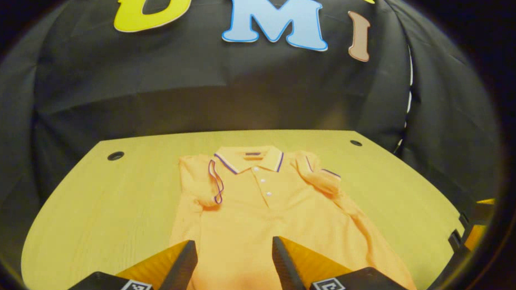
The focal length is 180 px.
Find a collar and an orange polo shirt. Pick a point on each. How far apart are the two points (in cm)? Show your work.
Collar: pixel (233, 156), depth: about 46.4 cm
Orange polo shirt: pixel (263, 193), depth: about 34.0 cm
Gap in the image plane: about 10.8 cm
Depth gap = 46.4 - 34.0 = 12.4 cm
Straight-line distance = sqrt(gap in the image plane^2 + depth gap^2) = sqrt(10.8^2 + 12.4^2) = 16.4 cm
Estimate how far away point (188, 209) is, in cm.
30.0
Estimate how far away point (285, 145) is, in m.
0.55
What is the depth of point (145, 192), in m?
0.34
